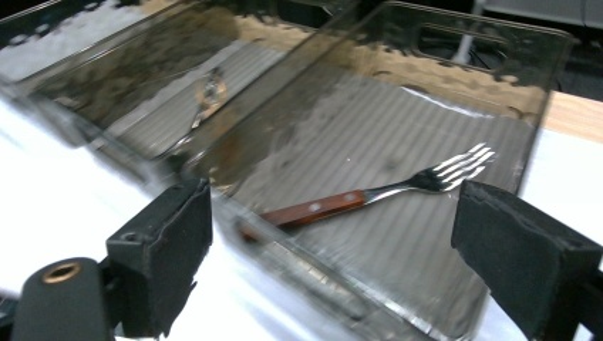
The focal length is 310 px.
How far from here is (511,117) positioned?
285 mm

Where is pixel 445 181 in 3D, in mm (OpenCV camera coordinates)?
(114, 8, 244)

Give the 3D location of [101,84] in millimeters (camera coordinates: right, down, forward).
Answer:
(-189, -82, 291)

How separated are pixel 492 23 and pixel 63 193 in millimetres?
398

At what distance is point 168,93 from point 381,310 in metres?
0.32

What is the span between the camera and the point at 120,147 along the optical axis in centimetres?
19.6

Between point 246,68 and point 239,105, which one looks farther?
point 246,68

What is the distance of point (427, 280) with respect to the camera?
7.78 inches

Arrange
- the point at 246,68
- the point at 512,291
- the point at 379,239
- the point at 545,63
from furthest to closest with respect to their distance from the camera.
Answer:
the point at 246,68
the point at 545,63
the point at 379,239
the point at 512,291

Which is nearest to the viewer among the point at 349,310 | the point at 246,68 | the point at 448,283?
the point at 349,310

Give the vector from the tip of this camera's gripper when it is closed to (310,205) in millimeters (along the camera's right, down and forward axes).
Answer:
(-2, 19, 111)

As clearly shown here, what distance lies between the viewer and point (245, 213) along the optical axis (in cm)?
15.6

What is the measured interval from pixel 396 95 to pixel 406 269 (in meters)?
0.19

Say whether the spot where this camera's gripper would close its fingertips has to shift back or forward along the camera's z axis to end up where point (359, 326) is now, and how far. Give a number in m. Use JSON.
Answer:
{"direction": "forward", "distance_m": 0.049}

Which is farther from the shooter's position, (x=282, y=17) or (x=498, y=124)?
(x=282, y=17)

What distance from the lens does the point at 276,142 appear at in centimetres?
24.2

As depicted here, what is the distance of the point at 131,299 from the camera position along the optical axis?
6.1 cm

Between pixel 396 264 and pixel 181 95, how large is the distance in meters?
0.29

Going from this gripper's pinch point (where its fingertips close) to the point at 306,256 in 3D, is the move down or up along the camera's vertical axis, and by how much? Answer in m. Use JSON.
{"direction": "down", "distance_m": 0.031}

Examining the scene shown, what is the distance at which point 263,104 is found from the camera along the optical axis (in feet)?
0.68

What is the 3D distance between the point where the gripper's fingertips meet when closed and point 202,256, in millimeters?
49

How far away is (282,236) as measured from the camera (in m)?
0.14

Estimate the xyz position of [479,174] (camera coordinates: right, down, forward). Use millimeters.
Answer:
(143, 3, 247)

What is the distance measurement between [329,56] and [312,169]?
94 millimetres

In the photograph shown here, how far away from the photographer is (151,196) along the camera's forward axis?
0.26 meters

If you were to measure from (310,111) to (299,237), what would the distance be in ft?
0.35

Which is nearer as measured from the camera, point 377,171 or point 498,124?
point 377,171
